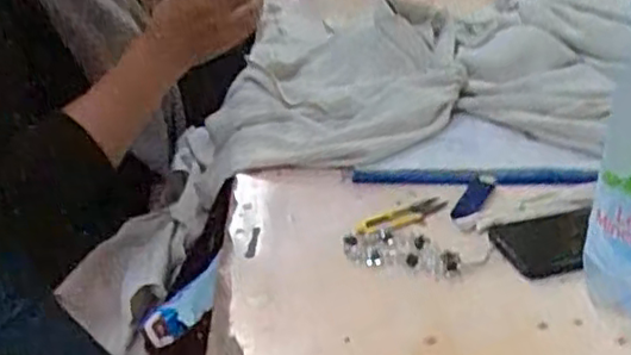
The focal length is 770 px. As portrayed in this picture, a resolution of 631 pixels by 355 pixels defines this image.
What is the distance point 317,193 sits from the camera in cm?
74.8

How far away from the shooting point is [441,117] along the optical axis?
82.5 cm

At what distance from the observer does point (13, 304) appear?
87.8 centimetres

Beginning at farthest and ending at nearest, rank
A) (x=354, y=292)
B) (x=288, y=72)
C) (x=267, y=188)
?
(x=288, y=72), (x=267, y=188), (x=354, y=292)

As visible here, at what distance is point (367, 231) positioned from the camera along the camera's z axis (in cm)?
66.9

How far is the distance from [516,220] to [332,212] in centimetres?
16.8

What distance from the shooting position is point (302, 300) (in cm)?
61.0

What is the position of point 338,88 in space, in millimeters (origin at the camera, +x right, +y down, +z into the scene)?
(28, -104, 912)

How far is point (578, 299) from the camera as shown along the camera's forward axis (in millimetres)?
577

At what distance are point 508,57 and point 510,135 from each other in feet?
0.385

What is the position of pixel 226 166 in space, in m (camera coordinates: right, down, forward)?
(-0.097, -0.012, 0.867)

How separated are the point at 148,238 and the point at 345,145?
0.842 feet

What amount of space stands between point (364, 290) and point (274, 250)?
0.322 ft

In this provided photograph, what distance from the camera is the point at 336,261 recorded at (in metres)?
0.646

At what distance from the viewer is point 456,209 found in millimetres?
696

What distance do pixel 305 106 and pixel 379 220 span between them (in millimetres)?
232

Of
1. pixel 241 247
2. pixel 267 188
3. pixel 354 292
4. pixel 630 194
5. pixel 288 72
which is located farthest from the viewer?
pixel 288 72

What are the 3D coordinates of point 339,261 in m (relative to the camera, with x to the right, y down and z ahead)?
(0.021, 0.071, 0.646)

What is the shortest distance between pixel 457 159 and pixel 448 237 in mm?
145

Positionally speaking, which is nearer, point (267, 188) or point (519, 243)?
point (519, 243)

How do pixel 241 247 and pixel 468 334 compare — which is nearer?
pixel 468 334

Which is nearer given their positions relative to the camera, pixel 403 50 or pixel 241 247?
pixel 241 247

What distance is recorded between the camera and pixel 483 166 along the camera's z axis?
77.4 centimetres
